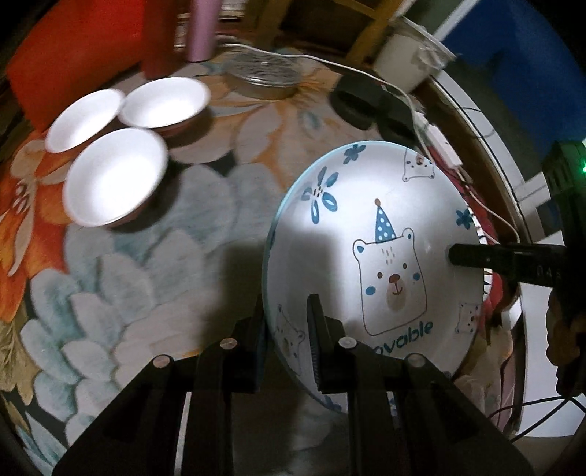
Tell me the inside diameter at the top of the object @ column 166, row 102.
0.098 metres.

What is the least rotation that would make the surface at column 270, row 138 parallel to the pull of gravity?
90 degrees.

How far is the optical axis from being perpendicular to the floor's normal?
61 degrees.

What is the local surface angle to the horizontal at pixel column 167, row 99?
35 degrees.

